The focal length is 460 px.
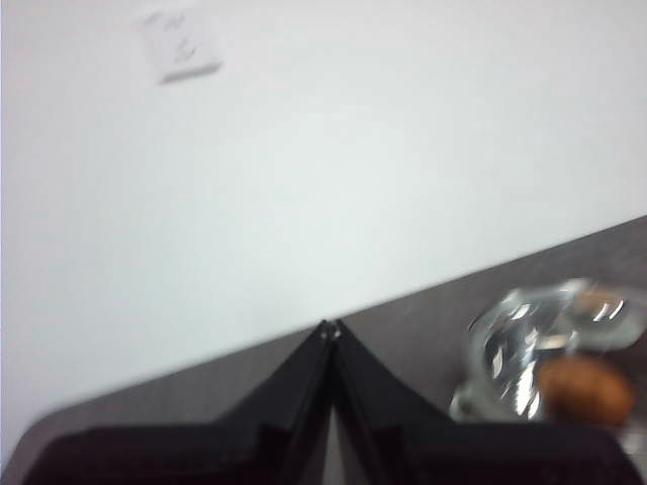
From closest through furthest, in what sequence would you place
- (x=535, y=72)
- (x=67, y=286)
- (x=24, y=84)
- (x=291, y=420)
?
1. (x=291, y=420)
2. (x=24, y=84)
3. (x=67, y=286)
4. (x=535, y=72)

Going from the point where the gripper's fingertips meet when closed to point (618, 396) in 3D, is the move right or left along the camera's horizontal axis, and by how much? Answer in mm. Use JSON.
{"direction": "right", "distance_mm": 268}

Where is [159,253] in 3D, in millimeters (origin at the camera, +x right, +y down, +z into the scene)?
(-277, 16, 742)

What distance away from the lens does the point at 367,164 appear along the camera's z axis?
2.608 ft

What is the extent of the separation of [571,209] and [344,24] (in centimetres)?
58.1

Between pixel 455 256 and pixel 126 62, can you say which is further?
pixel 455 256

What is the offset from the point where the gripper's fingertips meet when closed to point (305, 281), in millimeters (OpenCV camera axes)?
(-45, 41, 683)

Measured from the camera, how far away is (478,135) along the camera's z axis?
83.4cm

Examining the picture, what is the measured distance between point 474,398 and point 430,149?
499 mm

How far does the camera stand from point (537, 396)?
50.0 centimetres

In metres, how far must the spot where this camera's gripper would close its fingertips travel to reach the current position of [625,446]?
0.332

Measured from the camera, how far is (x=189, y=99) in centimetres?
70.7

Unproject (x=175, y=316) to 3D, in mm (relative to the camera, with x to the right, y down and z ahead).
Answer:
(-261, 123, 771)

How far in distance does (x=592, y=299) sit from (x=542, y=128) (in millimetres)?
536

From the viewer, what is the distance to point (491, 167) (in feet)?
2.813

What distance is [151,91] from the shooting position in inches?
27.24

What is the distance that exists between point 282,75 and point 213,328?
0.439 meters

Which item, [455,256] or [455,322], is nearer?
[455,322]

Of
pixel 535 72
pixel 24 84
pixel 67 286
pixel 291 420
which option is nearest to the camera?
pixel 291 420

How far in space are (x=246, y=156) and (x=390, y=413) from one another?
0.700 meters

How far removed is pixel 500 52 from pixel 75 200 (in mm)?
741

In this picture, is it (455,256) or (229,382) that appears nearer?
(229,382)

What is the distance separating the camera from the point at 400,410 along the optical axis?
82mm

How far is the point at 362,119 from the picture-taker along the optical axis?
77.5 centimetres

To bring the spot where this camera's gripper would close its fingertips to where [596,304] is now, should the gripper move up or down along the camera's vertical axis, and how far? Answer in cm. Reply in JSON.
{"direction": "down", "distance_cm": 2.9}

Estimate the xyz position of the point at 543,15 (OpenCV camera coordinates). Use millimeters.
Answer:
(372, -400, 809)

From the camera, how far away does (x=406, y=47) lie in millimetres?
764
